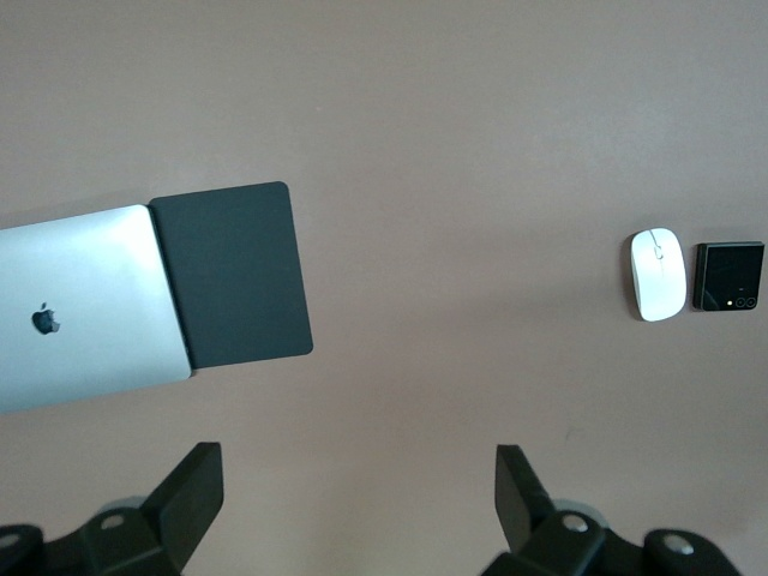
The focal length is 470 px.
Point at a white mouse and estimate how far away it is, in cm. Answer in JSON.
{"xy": [657, 252], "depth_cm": 54.6}
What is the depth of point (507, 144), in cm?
53.8
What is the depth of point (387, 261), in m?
0.555
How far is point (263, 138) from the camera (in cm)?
52.5
